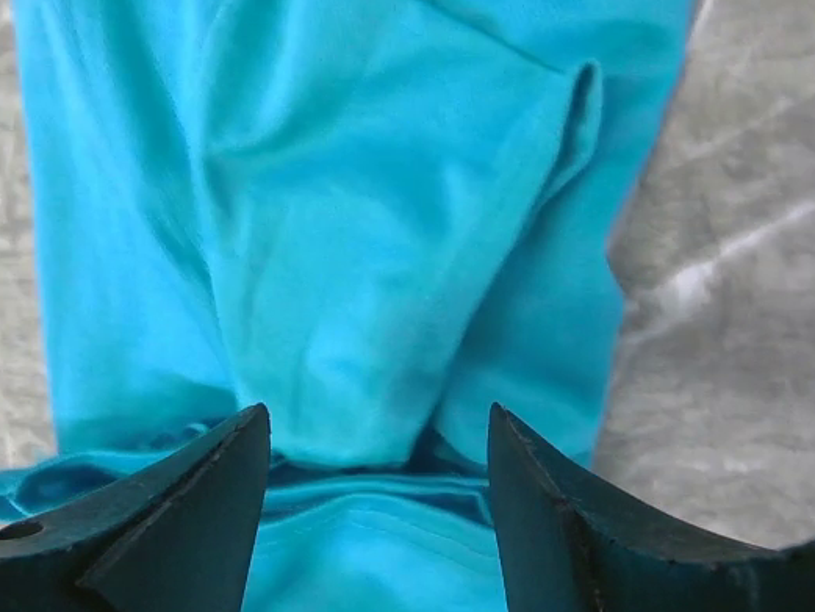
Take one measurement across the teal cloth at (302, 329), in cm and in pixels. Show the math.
Real size ~ 21.1 cm
Endpoints: (42, 302), (608, 361)
Size in pixels = sqrt((608 - 42)**2 + (361 - 302)**2) = 569 px
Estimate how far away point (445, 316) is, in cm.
19.0
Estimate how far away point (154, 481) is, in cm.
9.7
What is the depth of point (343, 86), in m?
0.190
